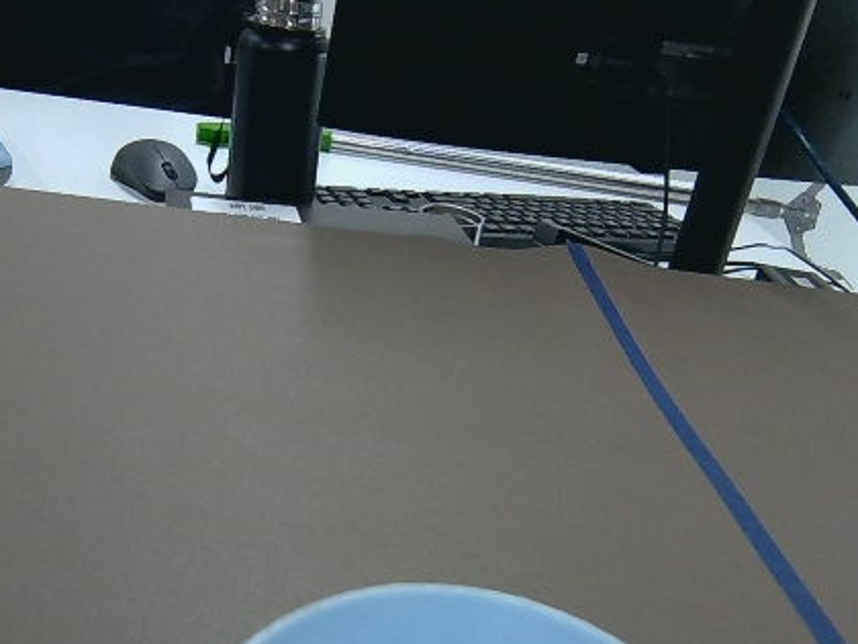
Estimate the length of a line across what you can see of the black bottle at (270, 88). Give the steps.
True span ≈ 6.2 cm
Edge pixels: (236, 85), (321, 93)
Apparent span = sqrt((321 - 236)^2 + (93 - 85)^2) = 85 px
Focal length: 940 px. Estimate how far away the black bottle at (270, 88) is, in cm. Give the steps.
Depth = focal length * true span / apparent span = 940 * 6.2 / 85 = 68.6 cm
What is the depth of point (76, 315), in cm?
41.9
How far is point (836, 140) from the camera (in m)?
0.733
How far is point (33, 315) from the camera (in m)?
0.414
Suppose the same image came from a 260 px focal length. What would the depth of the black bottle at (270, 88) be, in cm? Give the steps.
Depth = focal length * true span / apparent span = 260 * 6.2 / 85 = 19.0 cm
